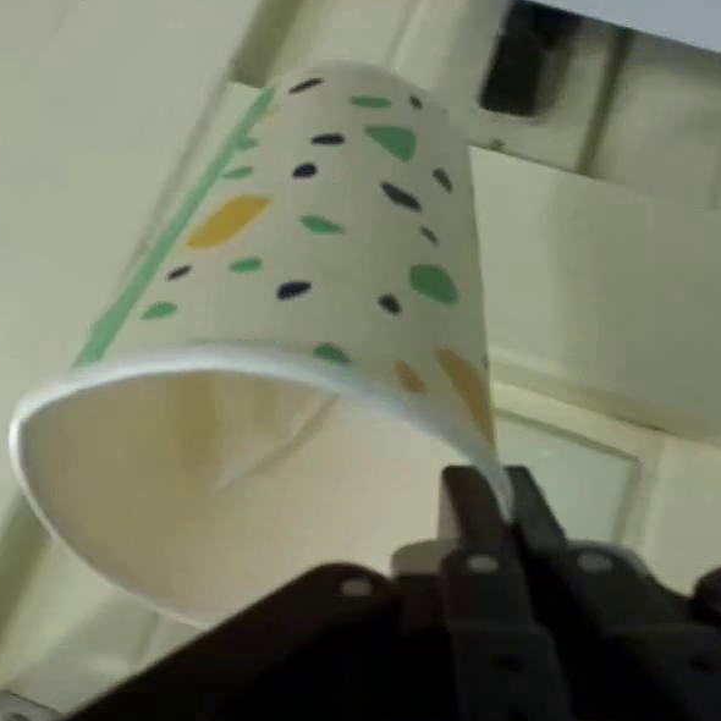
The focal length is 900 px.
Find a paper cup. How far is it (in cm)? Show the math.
Position in the image: (267, 406)
Opposite edges: (152, 603), (471, 191)
Size in pixels = sqrt((471 - 152)^2 + (603 - 191)^2) = 521 px
Real size: about 11.7 cm
Depth = focal length * real size / size in pixels = 900 * 11.7 / 521 = 20.2 cm
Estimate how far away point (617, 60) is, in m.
0.430
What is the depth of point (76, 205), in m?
0.398
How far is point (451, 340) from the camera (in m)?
0.159
